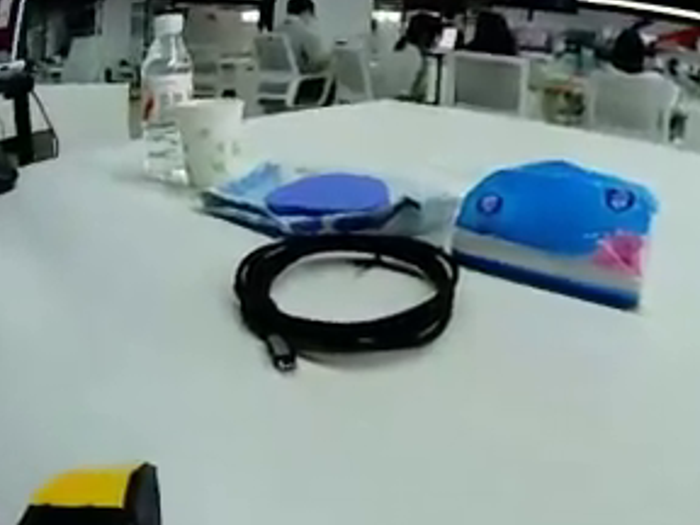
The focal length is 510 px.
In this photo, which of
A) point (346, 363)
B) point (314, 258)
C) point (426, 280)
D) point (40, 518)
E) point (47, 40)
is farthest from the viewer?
point (47, 40)

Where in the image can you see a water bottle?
(164,100)

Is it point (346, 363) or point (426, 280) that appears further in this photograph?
point (426, 280)

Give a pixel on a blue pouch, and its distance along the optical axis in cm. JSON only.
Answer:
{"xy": [565, 227], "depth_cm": 31.0}

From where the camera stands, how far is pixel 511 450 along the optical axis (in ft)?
0.616

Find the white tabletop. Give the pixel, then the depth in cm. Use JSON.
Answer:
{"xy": [635, 455], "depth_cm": 17.6}

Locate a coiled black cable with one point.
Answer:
[346, 290]

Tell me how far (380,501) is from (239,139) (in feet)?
1.400

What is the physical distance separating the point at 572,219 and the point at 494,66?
2.394 meters

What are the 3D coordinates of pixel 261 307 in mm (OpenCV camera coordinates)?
(-47, 24, 270)

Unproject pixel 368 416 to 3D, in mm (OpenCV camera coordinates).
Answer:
(7, 65, 210)

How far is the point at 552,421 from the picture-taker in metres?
0.201

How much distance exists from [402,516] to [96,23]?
6227mm

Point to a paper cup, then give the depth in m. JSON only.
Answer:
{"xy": [210, 139], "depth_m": 0.490}

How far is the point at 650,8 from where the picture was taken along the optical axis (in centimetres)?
434.0

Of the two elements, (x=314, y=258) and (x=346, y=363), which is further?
(x=314, y=258)

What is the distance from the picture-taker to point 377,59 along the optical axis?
310.8 cm

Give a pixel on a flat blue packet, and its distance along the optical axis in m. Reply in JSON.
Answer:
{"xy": [322, 200], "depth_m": 0.422}

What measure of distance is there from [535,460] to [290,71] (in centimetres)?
359.6

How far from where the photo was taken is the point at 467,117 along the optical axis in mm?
1105

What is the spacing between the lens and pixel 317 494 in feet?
0.560

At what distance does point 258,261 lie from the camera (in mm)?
317

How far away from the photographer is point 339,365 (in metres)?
0.244
